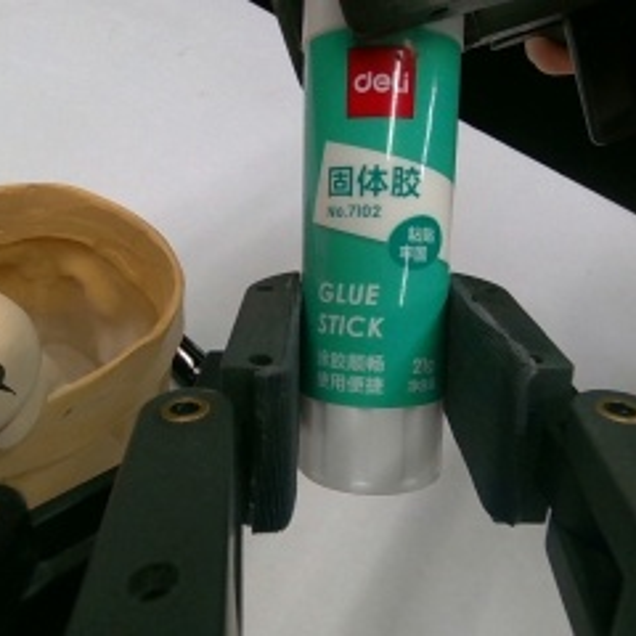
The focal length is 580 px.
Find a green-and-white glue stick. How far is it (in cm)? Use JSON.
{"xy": [382, 83], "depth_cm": 7.8}
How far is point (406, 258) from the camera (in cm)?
8.1
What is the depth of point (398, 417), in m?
0.085
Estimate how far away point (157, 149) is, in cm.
30.5
